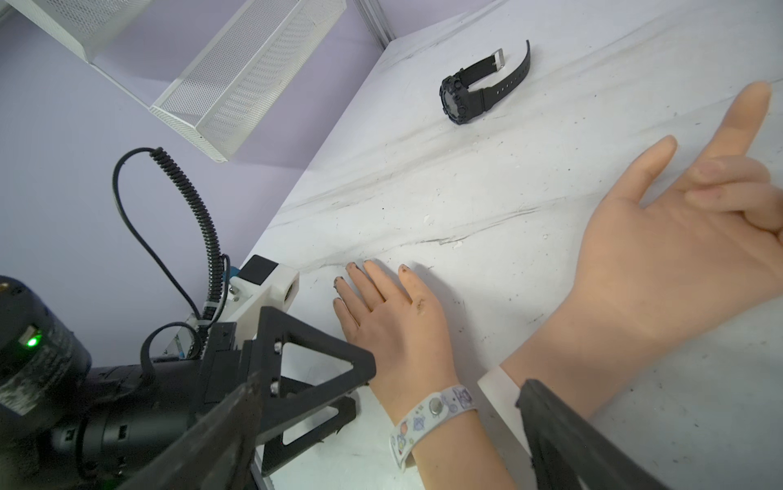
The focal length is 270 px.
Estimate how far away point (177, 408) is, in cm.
15.7
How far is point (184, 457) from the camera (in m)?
0.064
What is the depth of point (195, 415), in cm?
14.4
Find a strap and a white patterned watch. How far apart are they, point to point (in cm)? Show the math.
Strap: pixel (496, 92), depth ≈ 32.8 cm
White patterned watch: pixel (450, 402), depth ≈ 16.9 cm
Offset across the image ≈ 27.3 cm
Depth offset = 32.8 − 16.9 = 15.9 cm
Straight-line distance = √(offset across the image² + depth offset²) = √(27.3² + 15.9²) = 31.6 cm
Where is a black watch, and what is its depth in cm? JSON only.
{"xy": [466, 104], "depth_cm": 33.1}
